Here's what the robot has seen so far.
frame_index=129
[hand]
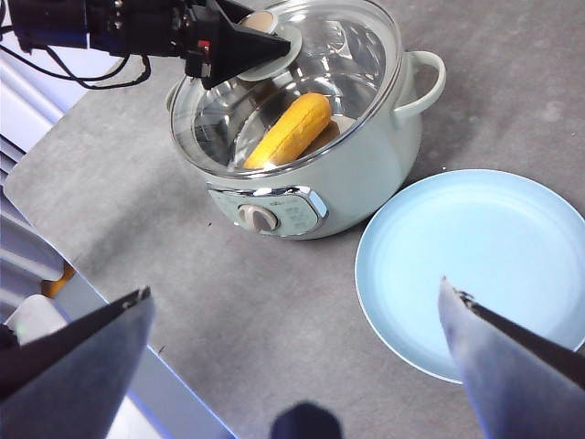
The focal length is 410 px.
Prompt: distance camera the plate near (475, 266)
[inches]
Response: 14.9 inches

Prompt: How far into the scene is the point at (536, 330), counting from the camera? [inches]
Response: 13.2 inches

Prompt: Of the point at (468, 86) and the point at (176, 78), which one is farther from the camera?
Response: The point at (176, 78)

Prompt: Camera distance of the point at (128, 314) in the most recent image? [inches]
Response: 4.3 inches

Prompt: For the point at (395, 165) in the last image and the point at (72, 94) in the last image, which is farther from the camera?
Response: The point at (72, 94) in the last image

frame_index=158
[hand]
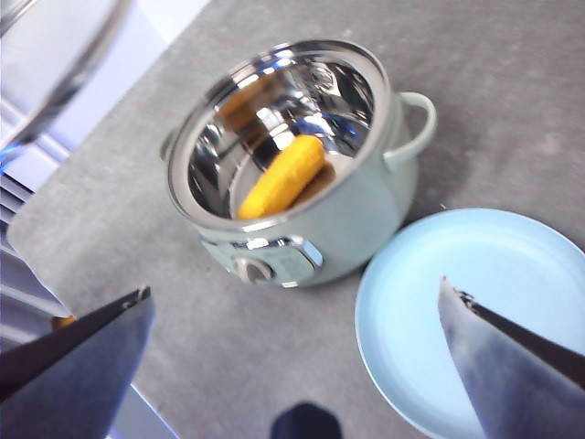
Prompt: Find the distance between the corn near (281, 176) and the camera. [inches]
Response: 16.8 inches

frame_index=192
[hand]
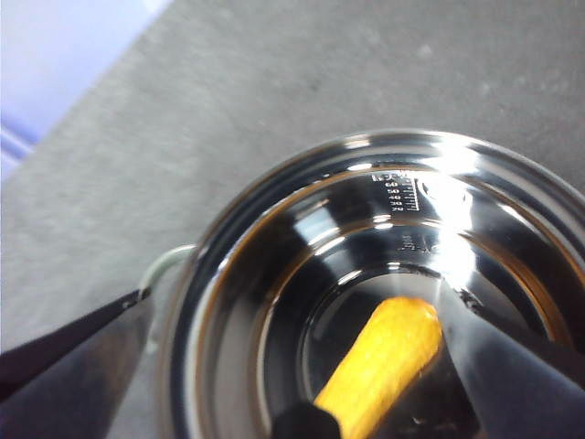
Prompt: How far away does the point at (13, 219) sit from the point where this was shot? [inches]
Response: 20.8 inches

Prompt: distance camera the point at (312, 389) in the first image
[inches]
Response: 14.9 inches

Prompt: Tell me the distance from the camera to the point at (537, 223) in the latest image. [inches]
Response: 8.1 inches

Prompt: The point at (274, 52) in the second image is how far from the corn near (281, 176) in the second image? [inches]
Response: 5.6 inches

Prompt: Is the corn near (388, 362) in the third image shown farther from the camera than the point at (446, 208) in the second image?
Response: No

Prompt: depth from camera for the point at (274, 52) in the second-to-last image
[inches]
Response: 17.8 inches

